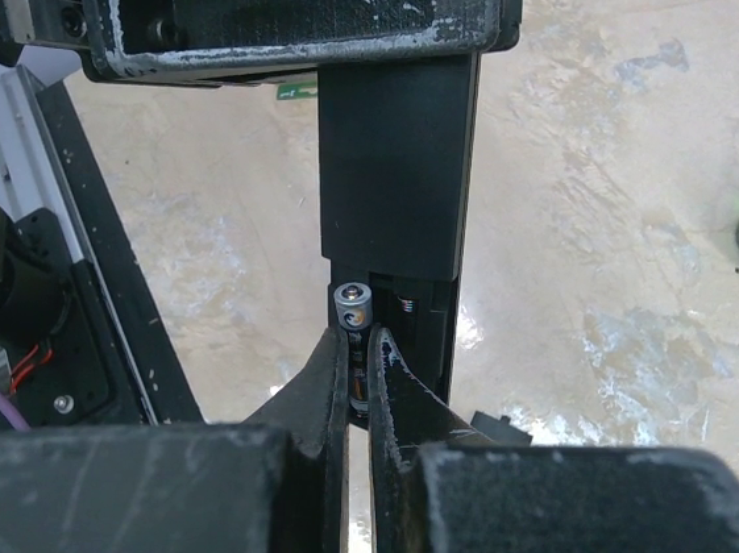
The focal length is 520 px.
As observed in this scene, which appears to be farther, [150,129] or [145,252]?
[150,129]

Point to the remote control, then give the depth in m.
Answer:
[394,163], 0.122 m

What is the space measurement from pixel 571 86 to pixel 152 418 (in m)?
0.412

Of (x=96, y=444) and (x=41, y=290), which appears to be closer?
(x=96, y=444)

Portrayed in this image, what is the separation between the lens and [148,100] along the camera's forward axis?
493mm

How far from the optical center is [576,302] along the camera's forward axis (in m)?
0.351

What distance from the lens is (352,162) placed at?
12.7cm

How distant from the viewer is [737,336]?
32.5 cm

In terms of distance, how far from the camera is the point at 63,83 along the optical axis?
52.7cm

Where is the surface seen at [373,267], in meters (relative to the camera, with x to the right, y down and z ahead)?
(0.001, -0.002, 0.133)

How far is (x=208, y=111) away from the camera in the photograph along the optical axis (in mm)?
473

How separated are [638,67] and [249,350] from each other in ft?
1.227

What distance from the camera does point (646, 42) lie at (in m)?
0.415

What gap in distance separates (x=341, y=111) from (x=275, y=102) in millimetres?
367

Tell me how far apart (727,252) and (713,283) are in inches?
1.00

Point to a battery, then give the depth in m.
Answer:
(352, 303), 0.132 m

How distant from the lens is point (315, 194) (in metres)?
0.420

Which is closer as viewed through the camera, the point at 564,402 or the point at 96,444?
the point at 96,444

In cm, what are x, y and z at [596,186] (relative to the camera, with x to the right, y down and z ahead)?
(16.5, -6.6, 37.8)
